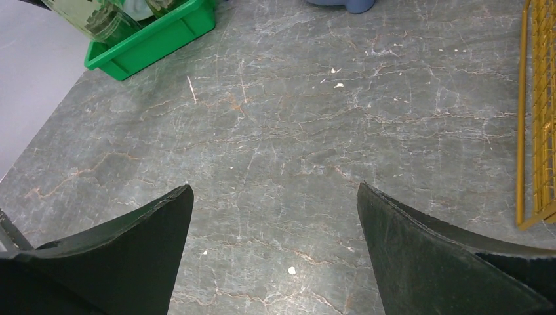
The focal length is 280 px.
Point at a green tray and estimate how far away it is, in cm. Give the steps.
Position in the image: (188, 22)
Edge pixels: (89, 68), (214, 15)
Size in pixels = sqrt((214 - 89)^2 + (68 - 15)^2) = 136 px
Physical size: about 23.4 cm
Distance from the camera = focal length * physical size / size in pixels = 280 * 23.4 / 136 = 48.2 cm
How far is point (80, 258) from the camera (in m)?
0.066
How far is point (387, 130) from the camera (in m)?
0.273
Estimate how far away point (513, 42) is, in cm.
26.1
